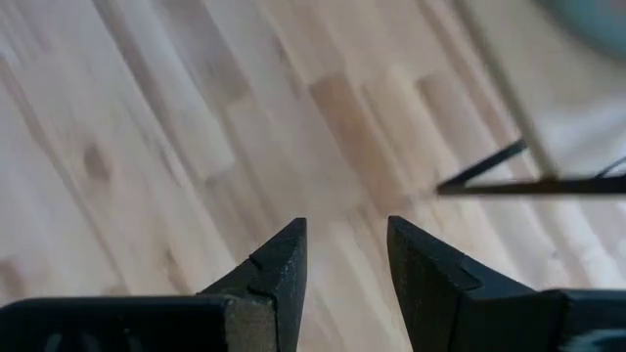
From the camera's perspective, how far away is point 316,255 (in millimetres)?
287

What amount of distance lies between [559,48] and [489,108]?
0.517ft

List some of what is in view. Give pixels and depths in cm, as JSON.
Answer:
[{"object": "bare table", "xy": [176, 147], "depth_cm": 28.3}]

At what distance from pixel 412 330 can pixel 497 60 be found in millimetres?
135

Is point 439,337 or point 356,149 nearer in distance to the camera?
point 439,337

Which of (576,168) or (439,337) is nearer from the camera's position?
(439,337)

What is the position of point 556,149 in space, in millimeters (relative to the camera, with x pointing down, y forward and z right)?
(-13, 152, 114)

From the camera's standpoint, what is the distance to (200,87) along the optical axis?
0.940 ft

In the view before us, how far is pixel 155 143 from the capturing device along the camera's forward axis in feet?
0.92

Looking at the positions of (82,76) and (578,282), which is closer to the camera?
(82,76)

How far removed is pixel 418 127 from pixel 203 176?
202 millimetres

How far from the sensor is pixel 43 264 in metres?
0.27

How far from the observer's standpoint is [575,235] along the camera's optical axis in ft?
1.00

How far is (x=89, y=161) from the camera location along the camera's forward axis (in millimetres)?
277

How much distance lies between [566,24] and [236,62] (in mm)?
242

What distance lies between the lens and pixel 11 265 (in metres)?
0.27

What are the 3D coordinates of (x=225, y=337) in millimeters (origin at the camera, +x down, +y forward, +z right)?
(18, 36, -11)

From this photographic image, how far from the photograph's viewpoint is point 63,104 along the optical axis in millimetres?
277
